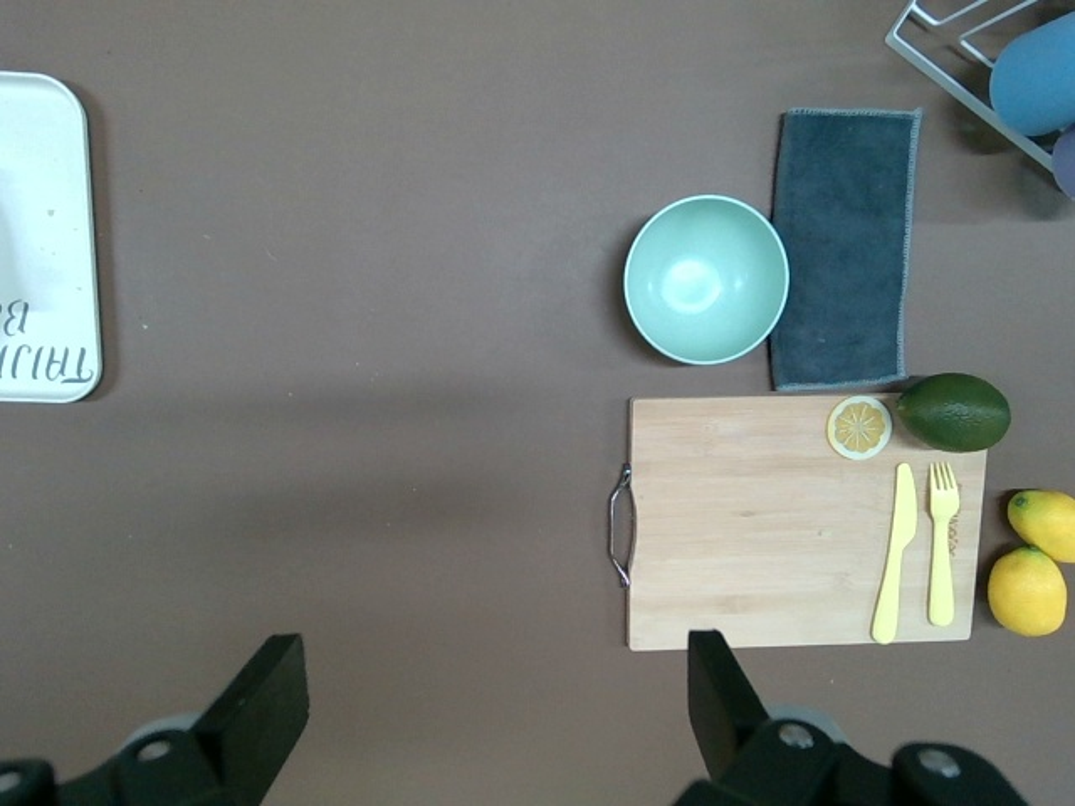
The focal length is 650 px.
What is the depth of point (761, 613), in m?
0.600
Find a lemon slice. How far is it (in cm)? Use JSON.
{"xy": [860, 420], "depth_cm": 57.5}
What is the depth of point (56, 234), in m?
0.541
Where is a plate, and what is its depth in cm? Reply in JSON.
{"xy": [51, 326], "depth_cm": 55.0}
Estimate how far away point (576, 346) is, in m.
0.571
